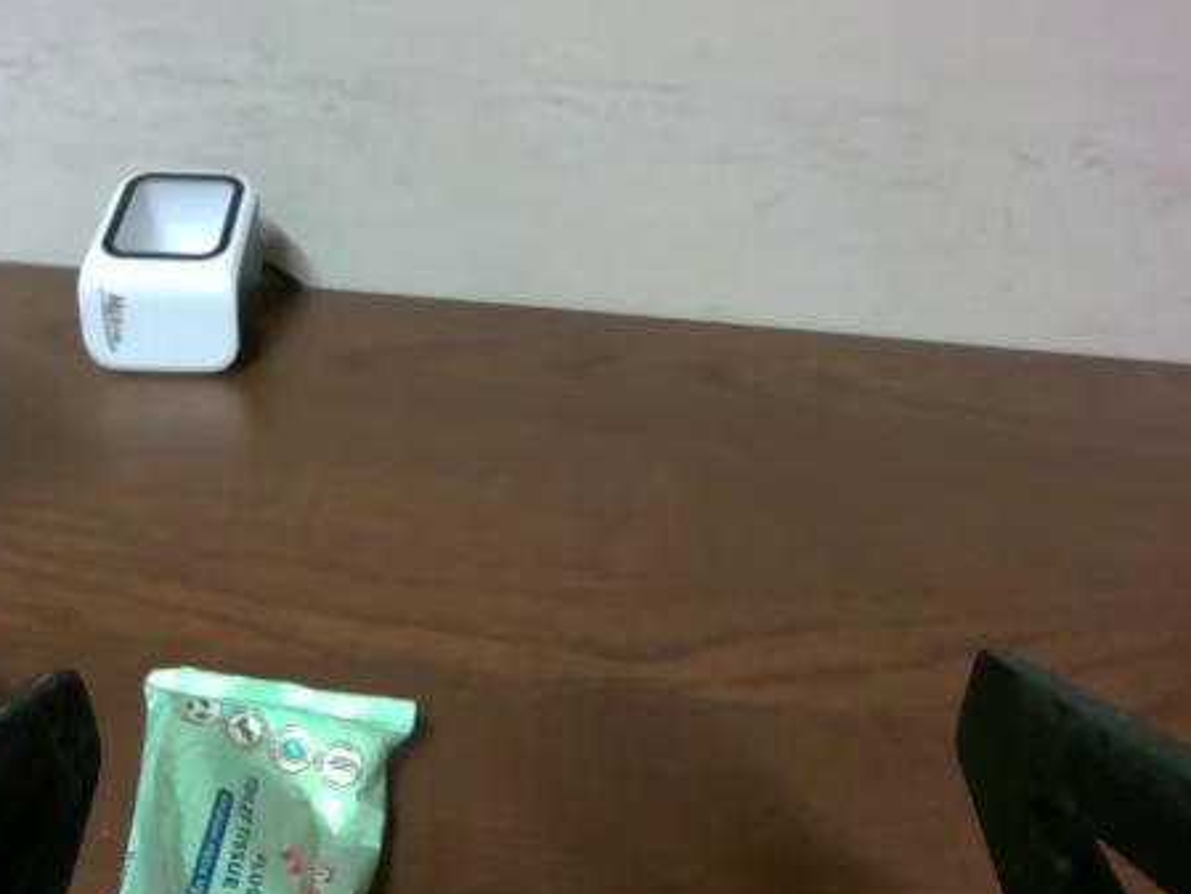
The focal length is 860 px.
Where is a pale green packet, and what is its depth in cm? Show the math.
Location: (258, 823)
Opposite edges: (138, 785), (382, 821)
Apparent span = sqrt((382 - 138)^2 + (821 - 785)^2) = 247 px
Actual span ≈ 6.9 cm
Depth = focal length * actual span / apparent span = 860 * 6.9 / 247 = 24.0 cm
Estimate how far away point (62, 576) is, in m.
0.346
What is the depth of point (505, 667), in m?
0.317
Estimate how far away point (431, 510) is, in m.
0.396
